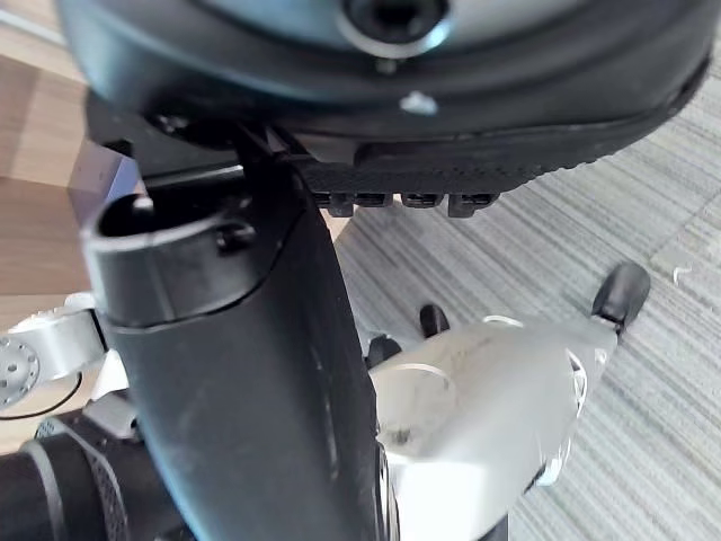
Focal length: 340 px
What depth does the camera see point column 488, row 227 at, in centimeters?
around 70.5 centimeters
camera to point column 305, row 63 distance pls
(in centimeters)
around 4.0 centimeters
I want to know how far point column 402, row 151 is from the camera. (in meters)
around 0.056 meters
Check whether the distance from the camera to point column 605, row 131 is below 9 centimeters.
yes
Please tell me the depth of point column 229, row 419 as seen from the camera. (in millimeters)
around 49 millimeters
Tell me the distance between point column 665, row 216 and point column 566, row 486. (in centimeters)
around 48.5 centimeters
